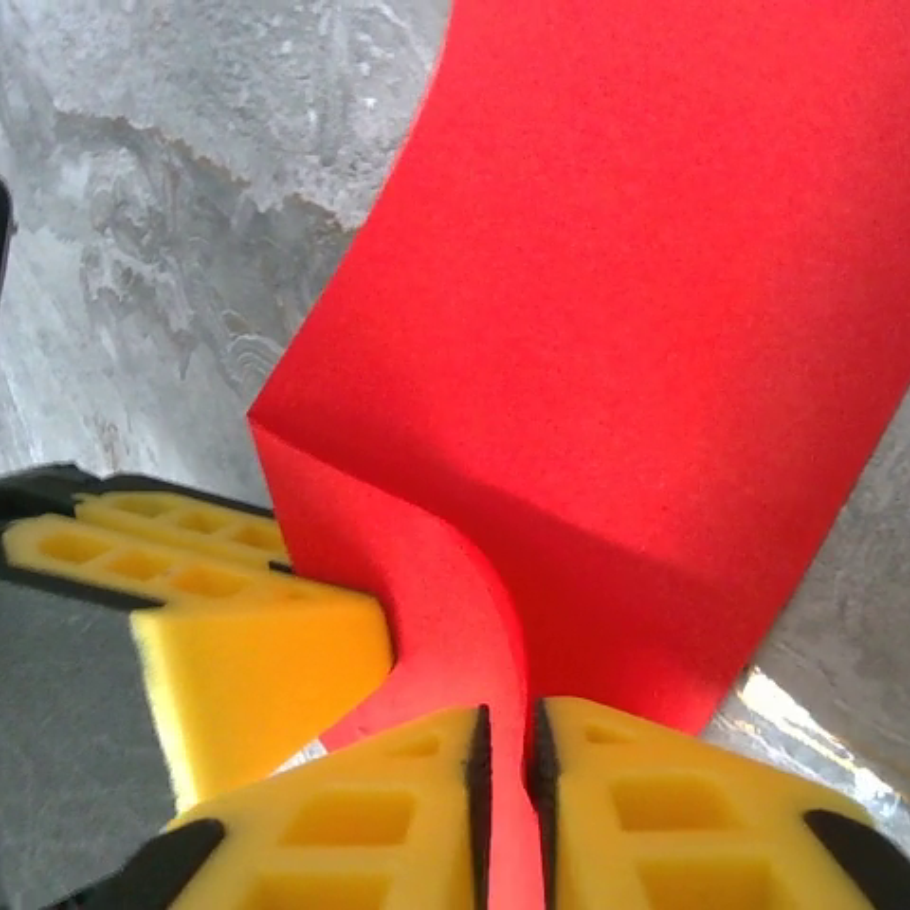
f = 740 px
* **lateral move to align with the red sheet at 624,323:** right by 17 millimetres
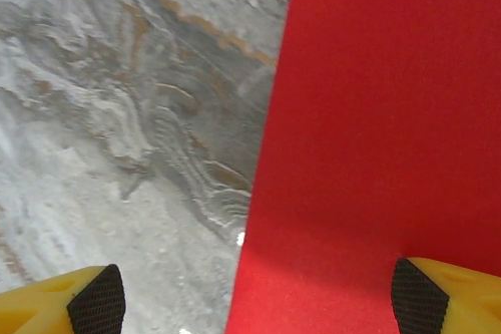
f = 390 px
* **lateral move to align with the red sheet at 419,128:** right by 36 millimetres
